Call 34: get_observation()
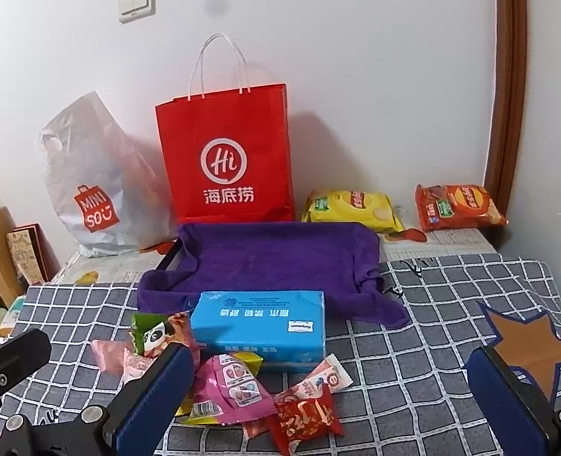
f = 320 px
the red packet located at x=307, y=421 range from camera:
0.254 metres.
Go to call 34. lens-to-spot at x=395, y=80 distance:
0.567 metres.
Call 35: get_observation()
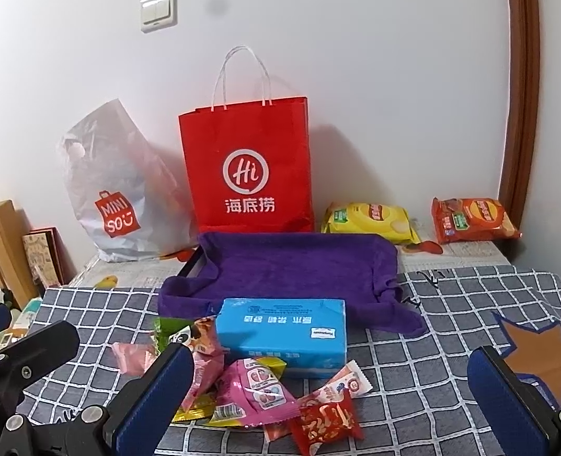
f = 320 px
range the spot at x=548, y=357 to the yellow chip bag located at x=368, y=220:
0.406 metres.
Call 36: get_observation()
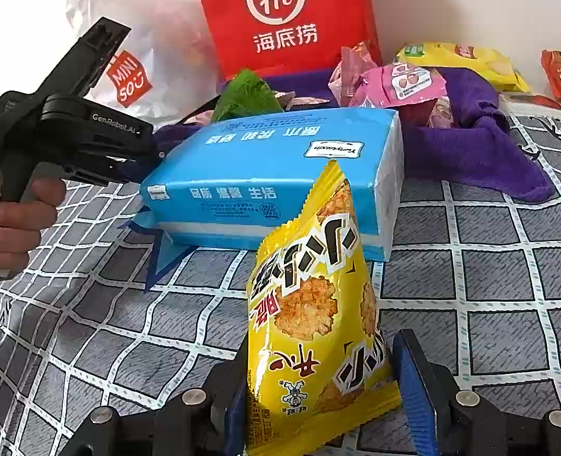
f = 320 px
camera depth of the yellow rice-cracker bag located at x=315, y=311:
0.087 metres.
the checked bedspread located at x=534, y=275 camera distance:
0.124 metres.
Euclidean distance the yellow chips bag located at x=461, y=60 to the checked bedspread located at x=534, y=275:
0.332 metres.
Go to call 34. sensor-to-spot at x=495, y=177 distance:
0.614 metres.
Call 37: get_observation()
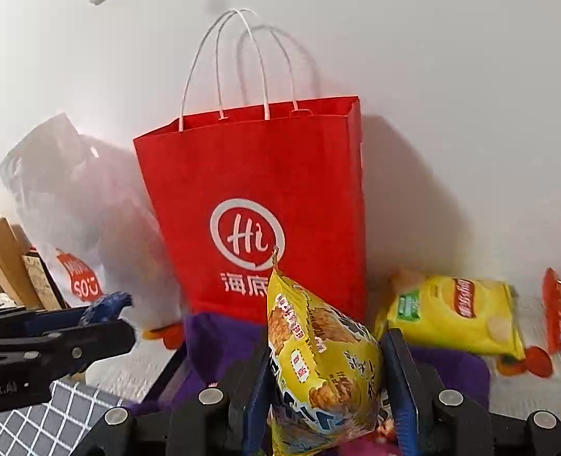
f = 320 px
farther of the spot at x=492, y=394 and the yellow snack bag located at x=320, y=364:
The spot at x=492, y=394.
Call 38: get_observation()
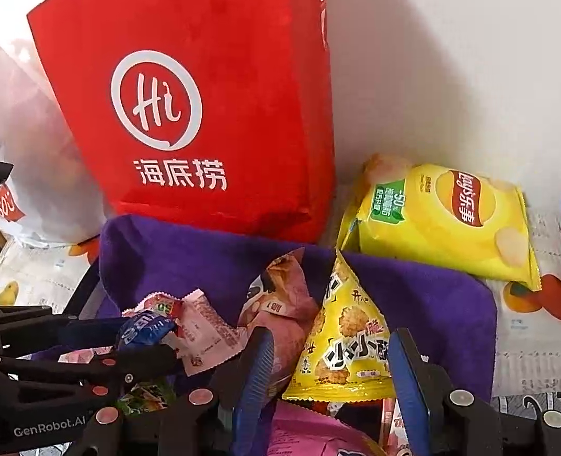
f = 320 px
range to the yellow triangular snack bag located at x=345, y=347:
0.156 metres.
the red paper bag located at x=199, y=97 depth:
0.195 metres.
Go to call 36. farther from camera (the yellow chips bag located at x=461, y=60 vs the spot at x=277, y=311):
The yellow chips bag located at x=461, y=60.
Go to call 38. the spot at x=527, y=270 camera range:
0.215 metres.
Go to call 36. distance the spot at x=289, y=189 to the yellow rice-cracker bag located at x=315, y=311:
0.075 metres.
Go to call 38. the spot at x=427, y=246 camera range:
0.234 metres.
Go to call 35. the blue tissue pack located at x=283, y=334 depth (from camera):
0.335 metres.
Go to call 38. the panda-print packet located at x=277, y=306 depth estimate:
0.191 metres.
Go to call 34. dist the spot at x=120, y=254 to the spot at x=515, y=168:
0.872 metres.
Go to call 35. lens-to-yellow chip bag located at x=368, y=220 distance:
0.604 metres.
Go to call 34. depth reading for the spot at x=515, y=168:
0.570 metres.
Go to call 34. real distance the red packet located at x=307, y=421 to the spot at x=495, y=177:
0.662 metres.
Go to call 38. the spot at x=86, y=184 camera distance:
0.314 metres.
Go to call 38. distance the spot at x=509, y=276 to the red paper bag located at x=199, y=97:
0.274 metres.
